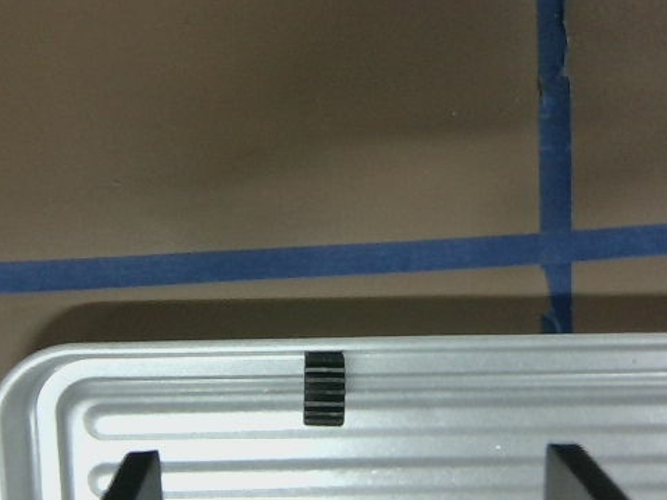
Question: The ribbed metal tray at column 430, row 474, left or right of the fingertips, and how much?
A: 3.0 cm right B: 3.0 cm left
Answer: A: 3.0 cm right

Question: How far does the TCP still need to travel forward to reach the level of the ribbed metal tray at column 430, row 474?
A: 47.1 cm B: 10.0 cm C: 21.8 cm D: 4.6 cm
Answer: D: 4.6 cm

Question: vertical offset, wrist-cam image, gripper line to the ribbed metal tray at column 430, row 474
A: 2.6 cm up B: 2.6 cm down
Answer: B: 2.6 cm down

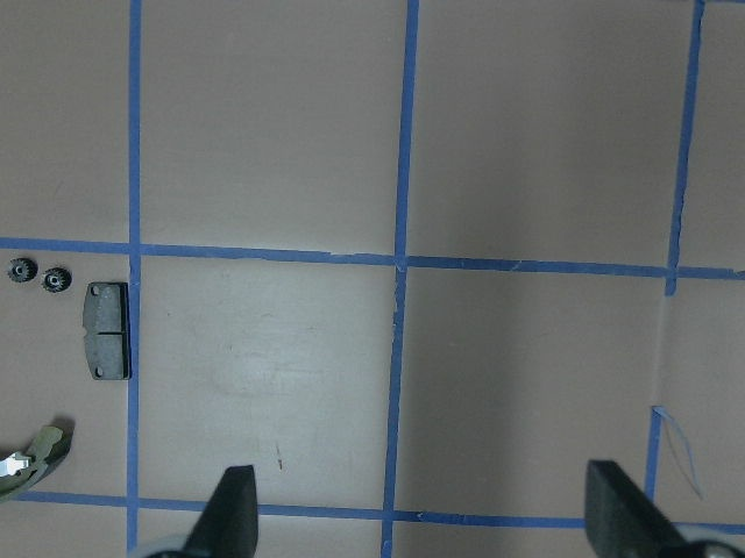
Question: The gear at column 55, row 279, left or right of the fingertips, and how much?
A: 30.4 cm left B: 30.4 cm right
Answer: A: 30.4 cm left

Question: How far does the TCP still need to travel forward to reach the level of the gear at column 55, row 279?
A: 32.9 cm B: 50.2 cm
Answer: A: 32.9 cm

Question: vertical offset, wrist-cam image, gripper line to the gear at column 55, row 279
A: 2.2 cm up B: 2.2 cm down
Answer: A: 2.2 cm up

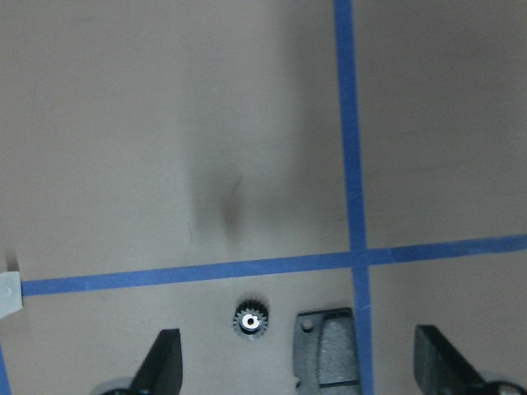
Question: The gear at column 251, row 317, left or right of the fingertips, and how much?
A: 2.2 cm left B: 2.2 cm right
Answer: A: 2.2 cm left

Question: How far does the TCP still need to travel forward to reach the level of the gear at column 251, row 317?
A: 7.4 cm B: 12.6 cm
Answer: A: 7.4 cm

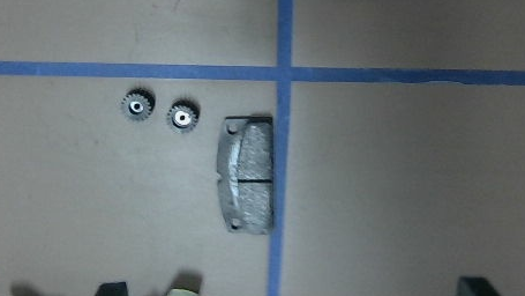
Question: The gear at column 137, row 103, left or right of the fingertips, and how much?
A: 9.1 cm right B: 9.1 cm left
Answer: B: 9.1 cm left

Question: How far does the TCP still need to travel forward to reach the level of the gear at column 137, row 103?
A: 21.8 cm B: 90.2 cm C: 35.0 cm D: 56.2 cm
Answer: A: 21.8 cm

